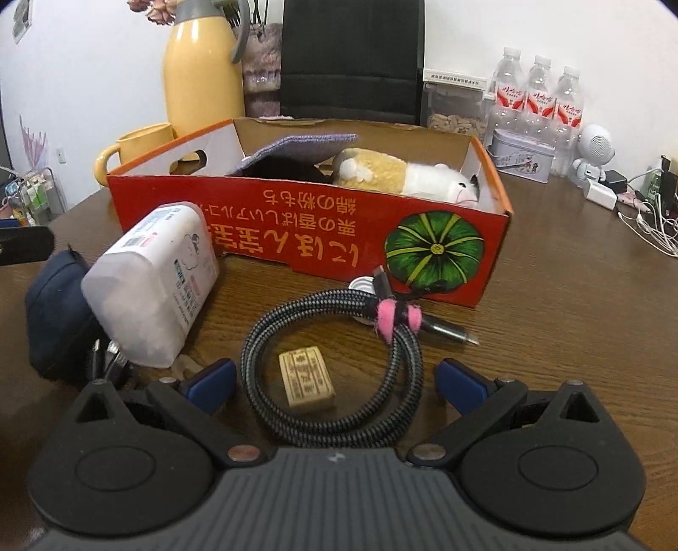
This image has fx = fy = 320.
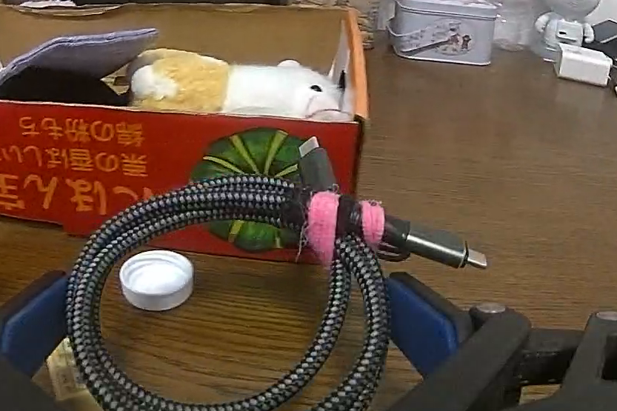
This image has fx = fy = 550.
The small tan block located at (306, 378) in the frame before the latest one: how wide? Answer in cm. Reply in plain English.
Probably around 2.2 cm.

